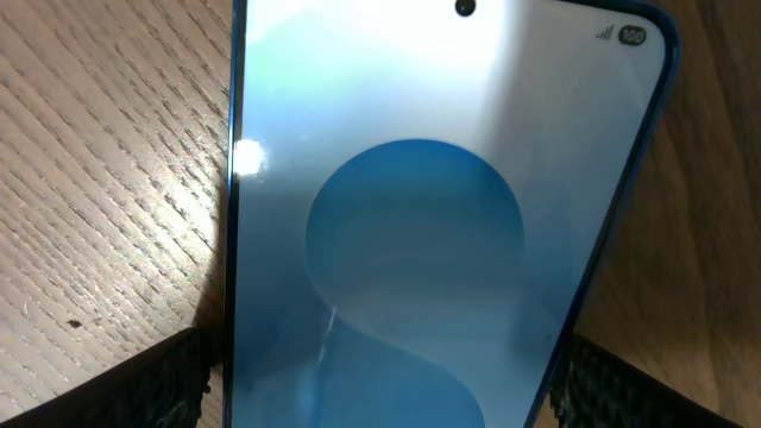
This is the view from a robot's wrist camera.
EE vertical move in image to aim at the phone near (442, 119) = up
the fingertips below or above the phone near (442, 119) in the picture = below
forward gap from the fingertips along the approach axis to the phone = 0.6 centimeters
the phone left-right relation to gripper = right
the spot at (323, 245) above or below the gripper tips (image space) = above
